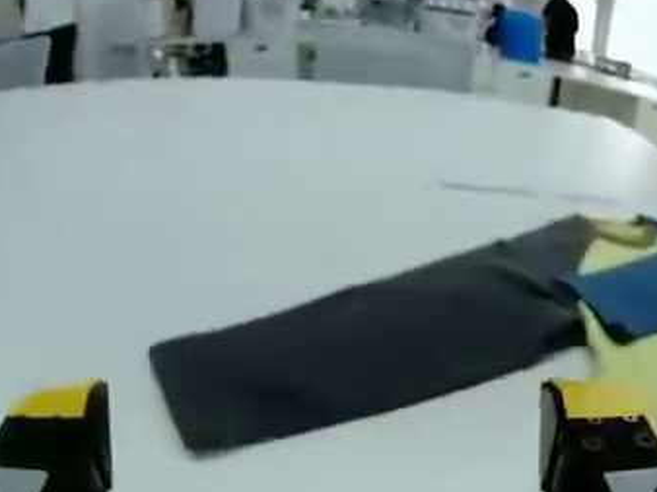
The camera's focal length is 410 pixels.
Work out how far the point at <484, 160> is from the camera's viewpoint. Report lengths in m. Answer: 0.585
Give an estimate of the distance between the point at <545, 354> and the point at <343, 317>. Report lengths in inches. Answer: 6.1
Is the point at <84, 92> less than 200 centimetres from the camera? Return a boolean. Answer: true
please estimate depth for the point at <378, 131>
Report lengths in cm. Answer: 66.8
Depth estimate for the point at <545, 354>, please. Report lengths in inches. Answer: 10.5
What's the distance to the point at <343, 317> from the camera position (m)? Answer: 0.294
